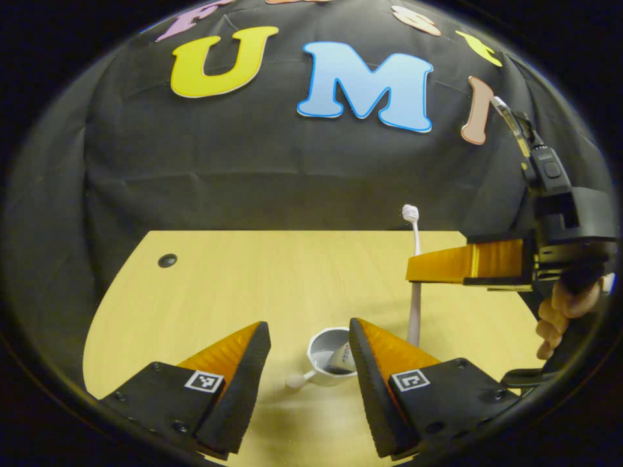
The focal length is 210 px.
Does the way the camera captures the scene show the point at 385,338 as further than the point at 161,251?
No

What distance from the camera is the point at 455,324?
33.2 centimetres

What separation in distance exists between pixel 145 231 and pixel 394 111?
920 millimetres

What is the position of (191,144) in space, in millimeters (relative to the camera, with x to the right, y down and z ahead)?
(-327, -278, 444)

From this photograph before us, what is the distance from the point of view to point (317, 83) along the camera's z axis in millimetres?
404

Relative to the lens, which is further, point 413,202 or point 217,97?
point 413,202

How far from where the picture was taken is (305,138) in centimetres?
49.7

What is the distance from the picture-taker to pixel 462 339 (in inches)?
11.54

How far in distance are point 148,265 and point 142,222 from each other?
0.251 meters

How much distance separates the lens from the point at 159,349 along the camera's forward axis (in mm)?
228

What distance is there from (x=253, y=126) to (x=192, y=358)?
554mm

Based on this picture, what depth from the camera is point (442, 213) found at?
2.269 feet

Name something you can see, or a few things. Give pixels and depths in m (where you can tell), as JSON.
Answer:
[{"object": "cup", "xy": [325, 360]}, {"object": "desk", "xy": [227, 285], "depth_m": 0.400}]

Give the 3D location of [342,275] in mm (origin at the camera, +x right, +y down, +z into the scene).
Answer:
(74, 111, 466)

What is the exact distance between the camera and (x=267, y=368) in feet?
0.819

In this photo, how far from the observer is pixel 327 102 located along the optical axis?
1.448 ft

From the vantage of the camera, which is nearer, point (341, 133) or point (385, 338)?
point (385, 338)

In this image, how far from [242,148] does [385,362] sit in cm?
56.9
